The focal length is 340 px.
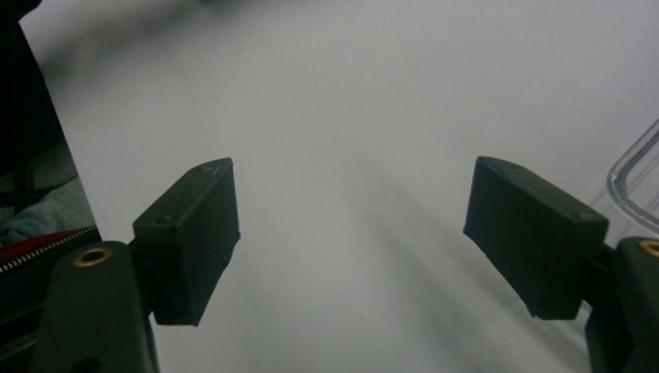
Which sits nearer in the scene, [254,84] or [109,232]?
[109,232]

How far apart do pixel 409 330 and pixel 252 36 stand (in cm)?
24.5

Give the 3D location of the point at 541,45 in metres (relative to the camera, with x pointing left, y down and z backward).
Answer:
(-0.124, -0.082, -0.195)

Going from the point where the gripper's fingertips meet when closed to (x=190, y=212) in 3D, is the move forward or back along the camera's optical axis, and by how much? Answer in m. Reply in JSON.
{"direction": "back", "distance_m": 0.038}

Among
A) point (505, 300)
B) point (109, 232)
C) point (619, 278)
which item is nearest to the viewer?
point (619, 278)

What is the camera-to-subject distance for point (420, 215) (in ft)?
0.55

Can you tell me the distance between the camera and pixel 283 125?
8.63 inches

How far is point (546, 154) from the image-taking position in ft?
0.54

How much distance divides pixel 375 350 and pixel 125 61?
0.32m

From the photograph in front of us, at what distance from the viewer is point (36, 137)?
110.9 cm

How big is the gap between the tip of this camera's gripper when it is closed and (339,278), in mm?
63

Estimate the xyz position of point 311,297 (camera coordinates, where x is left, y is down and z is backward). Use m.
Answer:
(0.008, 0.053, -0.162)

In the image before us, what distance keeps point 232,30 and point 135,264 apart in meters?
0.27

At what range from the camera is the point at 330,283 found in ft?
0.53

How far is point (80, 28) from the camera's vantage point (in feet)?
1.20

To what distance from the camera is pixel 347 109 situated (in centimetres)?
21.1

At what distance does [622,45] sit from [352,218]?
17.3 cm

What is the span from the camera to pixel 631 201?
0.470ft

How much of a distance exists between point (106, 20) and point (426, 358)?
0.43 m

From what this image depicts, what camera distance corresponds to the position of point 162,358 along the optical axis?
0.17 m

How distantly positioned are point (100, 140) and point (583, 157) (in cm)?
31.8

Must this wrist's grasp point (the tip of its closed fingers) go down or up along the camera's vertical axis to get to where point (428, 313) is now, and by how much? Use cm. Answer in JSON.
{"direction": "down", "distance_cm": 4.8}

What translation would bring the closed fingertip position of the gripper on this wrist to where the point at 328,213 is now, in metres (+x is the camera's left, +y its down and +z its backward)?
(0.009, 0.008, -0.068)

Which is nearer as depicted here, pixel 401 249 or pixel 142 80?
pixel 401 249

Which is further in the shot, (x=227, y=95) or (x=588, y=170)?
(x=227, y=95)

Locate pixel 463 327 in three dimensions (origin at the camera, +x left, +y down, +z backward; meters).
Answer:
(-0.056, 0.058, -0.139)

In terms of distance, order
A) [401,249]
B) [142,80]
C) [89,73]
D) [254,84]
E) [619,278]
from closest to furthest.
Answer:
[619,278]
[401,249]
[254,84]
[142,80]
[89,73]
